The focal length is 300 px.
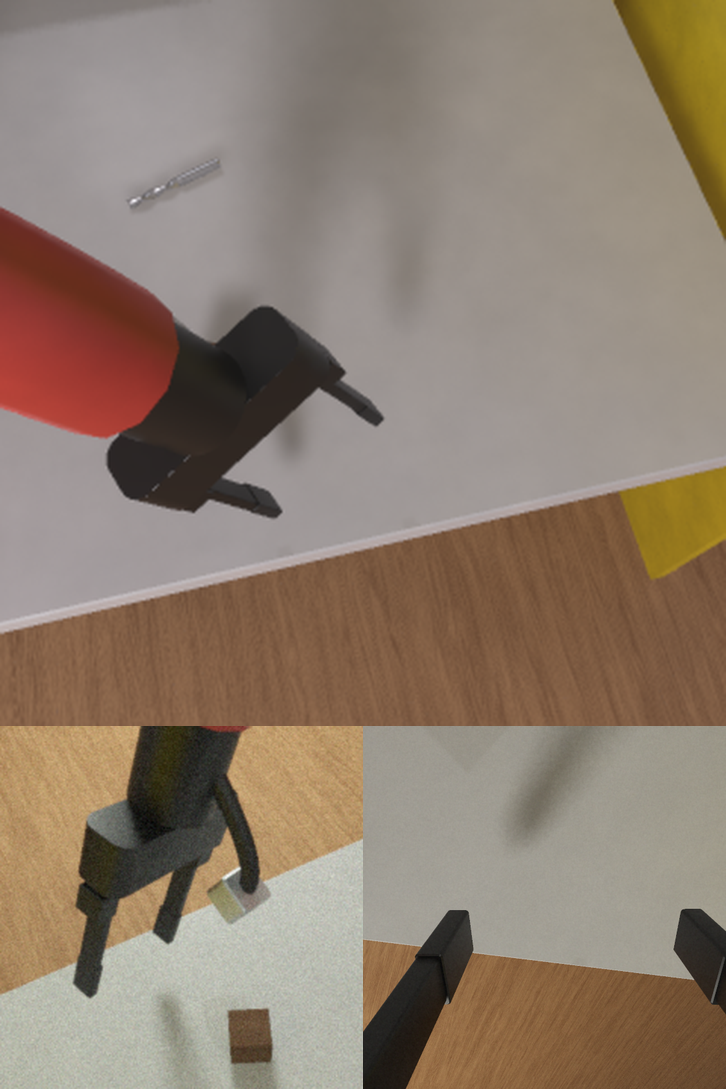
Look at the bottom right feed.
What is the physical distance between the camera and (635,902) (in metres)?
0.208

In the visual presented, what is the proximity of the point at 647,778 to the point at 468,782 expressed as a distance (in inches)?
3.78

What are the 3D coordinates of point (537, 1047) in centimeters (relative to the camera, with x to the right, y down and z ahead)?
(-3.1, 64.6, 137.4)

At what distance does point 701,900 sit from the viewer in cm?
23.1

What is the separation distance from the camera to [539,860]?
0.167m

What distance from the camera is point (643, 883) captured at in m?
0.201

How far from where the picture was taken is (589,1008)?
1.353m

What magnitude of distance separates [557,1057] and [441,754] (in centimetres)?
157.0

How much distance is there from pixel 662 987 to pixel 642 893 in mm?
1410

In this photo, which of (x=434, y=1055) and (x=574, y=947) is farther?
(x=434, y=1055)

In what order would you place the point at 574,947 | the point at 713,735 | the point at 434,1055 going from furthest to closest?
the point at 434,1055 > the point at 574,947 > the point at 713,735

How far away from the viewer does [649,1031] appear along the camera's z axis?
64.74 inches

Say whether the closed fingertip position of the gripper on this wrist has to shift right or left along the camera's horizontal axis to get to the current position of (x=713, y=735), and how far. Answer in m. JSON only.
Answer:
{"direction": "right", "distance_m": 0.079}

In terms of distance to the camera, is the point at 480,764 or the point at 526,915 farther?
the point at 526,915

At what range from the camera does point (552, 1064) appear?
4.884 ft

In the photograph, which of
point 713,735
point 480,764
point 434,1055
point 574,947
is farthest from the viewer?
point 434,1055

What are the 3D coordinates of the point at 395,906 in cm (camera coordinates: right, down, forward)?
(-7.6, -0.1, 15.3)

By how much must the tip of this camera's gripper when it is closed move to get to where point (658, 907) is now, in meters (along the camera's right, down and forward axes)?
(0.070, -0.011, 0.082)

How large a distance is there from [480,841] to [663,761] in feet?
0.351

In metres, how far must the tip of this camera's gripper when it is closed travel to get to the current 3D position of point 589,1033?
1.461

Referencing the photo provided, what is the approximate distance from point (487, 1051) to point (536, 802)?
4.318ft

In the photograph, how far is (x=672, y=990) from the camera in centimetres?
150.8

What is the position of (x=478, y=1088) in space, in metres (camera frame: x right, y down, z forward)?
(-0.305, 0.839, 1.384)

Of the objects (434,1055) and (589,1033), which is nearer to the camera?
(434,1055)

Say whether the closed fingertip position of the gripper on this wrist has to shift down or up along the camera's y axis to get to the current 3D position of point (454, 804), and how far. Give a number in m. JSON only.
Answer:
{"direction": "up", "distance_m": 0.058}

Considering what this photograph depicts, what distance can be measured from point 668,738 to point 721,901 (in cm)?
14.2

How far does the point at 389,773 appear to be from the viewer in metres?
0.123
